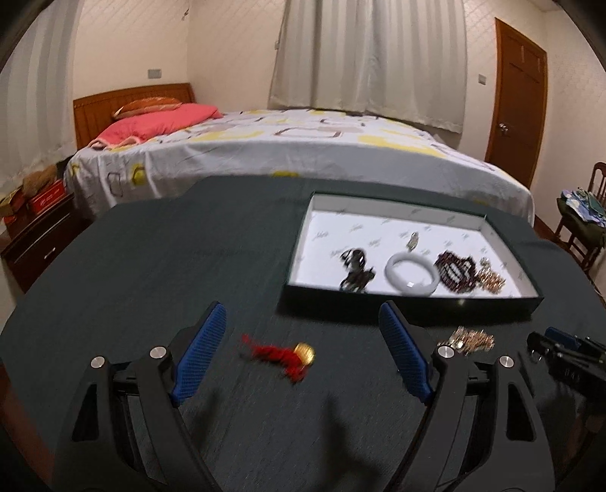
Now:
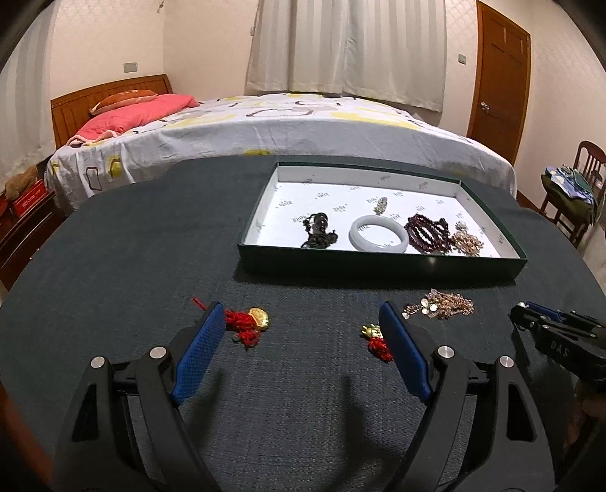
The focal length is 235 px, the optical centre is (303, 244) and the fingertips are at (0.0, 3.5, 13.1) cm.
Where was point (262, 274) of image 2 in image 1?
[304, 311]
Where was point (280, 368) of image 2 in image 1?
[323, 402]
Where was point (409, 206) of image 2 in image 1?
[438, 241]
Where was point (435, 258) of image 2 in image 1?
[464, 300]
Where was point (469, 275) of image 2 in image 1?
[492, 312]
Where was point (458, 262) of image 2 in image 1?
[484, 303]
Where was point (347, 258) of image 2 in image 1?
[384, 297]
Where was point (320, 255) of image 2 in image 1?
[360, 295]
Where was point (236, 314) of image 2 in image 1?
[283, 351]
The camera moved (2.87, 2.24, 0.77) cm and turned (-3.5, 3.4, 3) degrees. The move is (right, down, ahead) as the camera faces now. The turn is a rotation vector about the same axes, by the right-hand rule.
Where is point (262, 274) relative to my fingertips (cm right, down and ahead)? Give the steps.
In image 1: (304, 311)
Lens distortion: small
With the camera's turn undone = (304, 311) rotated by (3.5, -3.4, -3) degrees = (293, 296)
Disparity in x = 293 - 262 = 31 px
Pixels from centre = 293 - 303 = -10 px
Depth = (focal length * move right - pixels from centre * move ahead) / disparity = (235 * 2.87 - (-10) * 0.77) / 31 = (674.45 - (-7.7)) / 31 = 682.15 / 31 = 22.0 cm
Right of the camera = (x - centre x) * depth / focal length = (262 - 303) * 22.0 / 235 = -3.8 cm
Down from the camera = (y - centre y) * depth / focal length = (274 - 244) * 22.0 / 235 = 2.8 cm
Offset = (right, down, depth) - fingertips = (-3.8, 2.8, 22.0) - (0.0, 3.5, 13.1) = (-3.8, -0.7, 8.9) cm
Between the fingers? no
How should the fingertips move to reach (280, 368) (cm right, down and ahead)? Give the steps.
In image 1: (323, 402)
Lens distortion: too large to triangulate
Depth ~ 14.7 cm
Right of the camera ~ -1.6 cm
Down from the camera ~ 8.7 cm
Offset = (right, down, depth) - fingertips = (-1.6, 8.7, 14.7) - (0.0, 3.5, 13.1) = (-1.6, 5.2, 1.6) cm
Between the fingers? no
